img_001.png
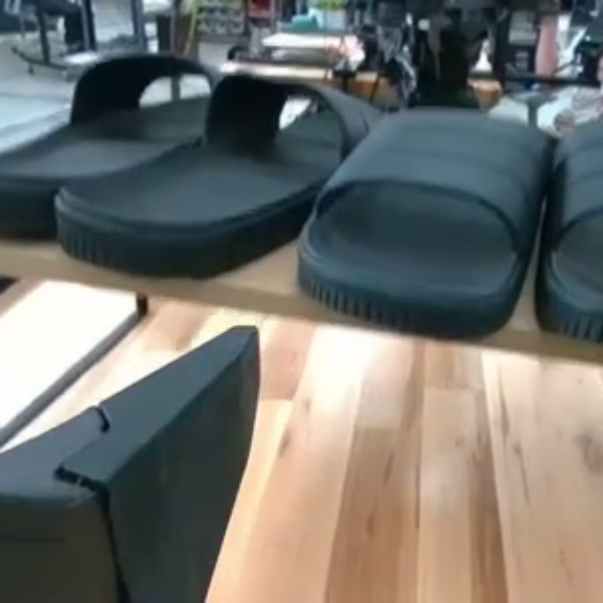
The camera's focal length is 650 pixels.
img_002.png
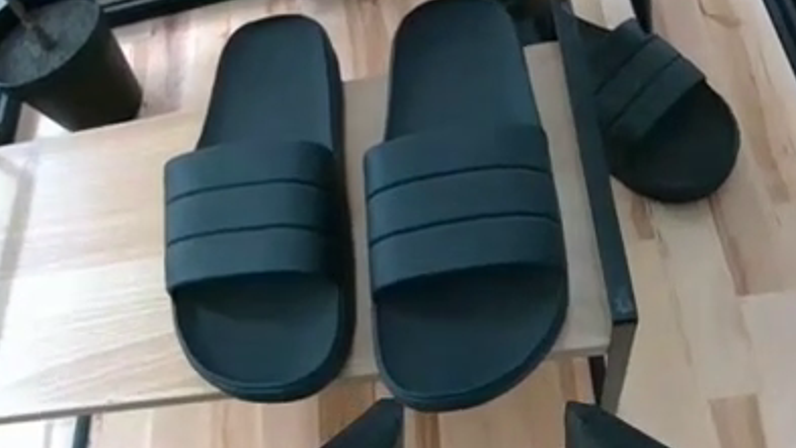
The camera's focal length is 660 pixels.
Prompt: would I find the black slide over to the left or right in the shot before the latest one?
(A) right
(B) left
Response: (A)

